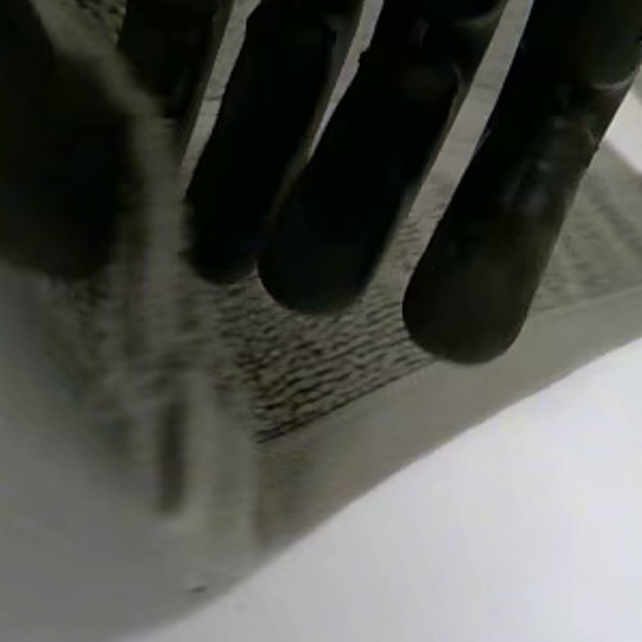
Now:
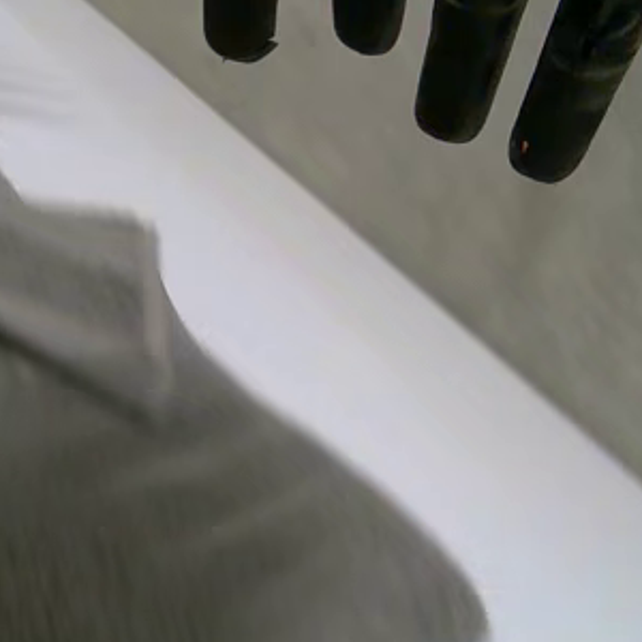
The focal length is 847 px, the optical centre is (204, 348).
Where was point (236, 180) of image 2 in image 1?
out of view
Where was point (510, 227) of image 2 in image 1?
out of view
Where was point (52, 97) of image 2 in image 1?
out of view
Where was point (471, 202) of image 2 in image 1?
out of view
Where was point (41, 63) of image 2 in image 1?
out of view
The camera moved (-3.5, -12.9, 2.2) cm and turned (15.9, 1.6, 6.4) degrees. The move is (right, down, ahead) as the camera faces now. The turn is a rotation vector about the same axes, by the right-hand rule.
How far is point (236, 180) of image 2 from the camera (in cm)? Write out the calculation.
Match in image 1: out of view, so can't triangulate
Depth by eye ≈ 62.3 cm
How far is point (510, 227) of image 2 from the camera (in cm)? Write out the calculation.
Match in image 1: out of view, so can't triangulate
Depth by eye ≈ 62.0 cm
